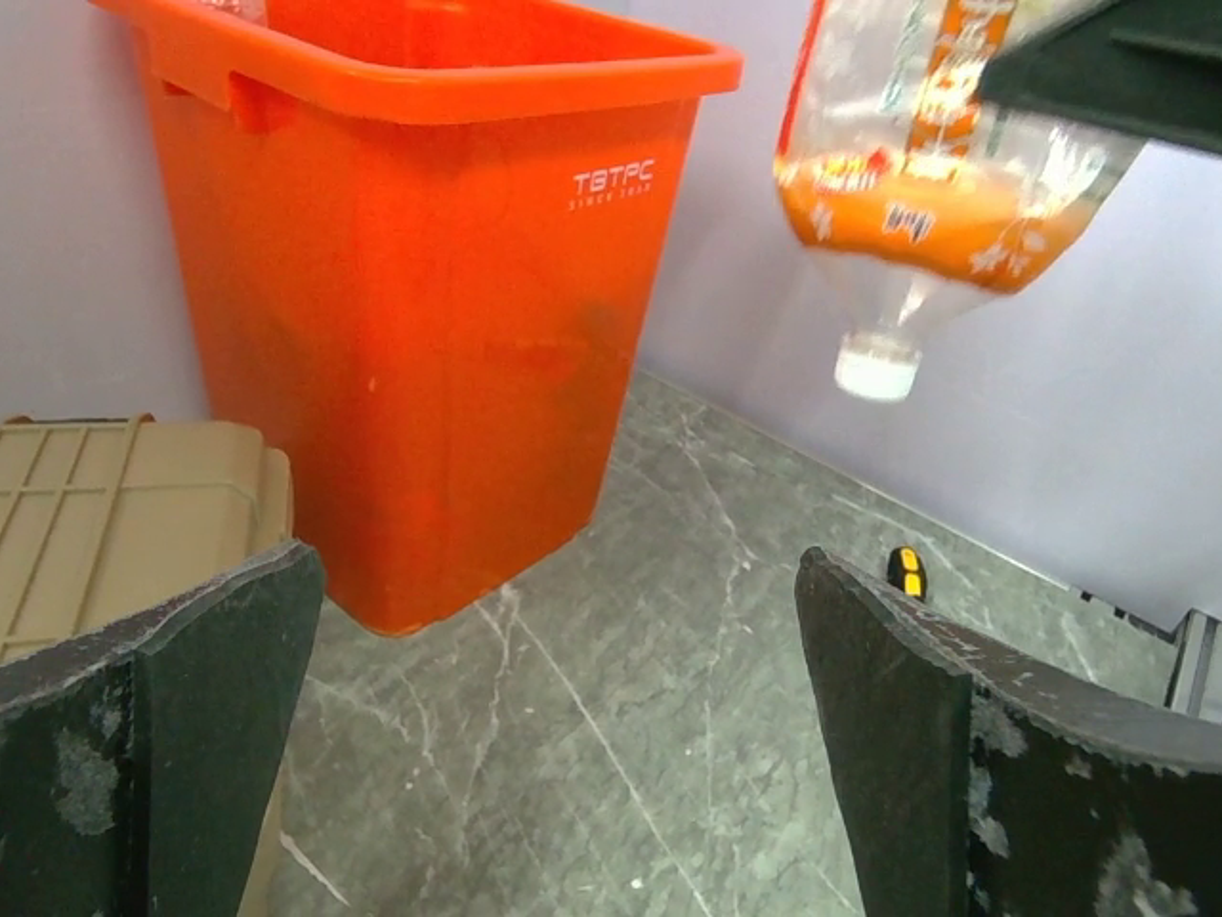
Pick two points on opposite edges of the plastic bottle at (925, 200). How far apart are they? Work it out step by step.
Real size ≈ 10.0 cm
Opposite edges: (781, 200), (1102, 200)
Size in the image = 1102 - 781 = 321 px
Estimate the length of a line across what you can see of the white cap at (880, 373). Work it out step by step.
Real size ≈ 2.9 cm
Opposite edges: (836, 362), (912, 381)
Size in the image = √((912 - 836)² + (381 - 362)²) = 78 px
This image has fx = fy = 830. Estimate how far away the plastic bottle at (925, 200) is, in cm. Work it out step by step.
Distance = focal length × real size / size in the image = 830 × 10.0 / 321 = 25.9 cm
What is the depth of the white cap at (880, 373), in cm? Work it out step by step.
Distance = focal length × real size / size in the image = 830 × 2.9 / 78 = 30.9 cm
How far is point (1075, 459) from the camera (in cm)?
74.0
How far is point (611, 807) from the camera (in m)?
0.50
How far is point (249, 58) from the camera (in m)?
0.38
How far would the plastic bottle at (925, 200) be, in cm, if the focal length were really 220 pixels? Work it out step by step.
Distance = focal length × real size / size in the image = 220 × 10.0 / 321 = 6.9 cm
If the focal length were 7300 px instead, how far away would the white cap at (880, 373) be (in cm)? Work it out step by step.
Distance = focal length × real size / size in the image = 7300 × 2.9 / 78 = 271.4 cm
